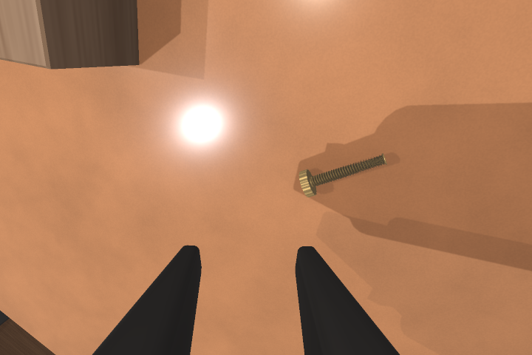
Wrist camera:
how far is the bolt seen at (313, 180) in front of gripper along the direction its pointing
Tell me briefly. About 3.6 centimetres.
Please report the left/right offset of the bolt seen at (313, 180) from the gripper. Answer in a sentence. It's 2.8 centimetres to the right.
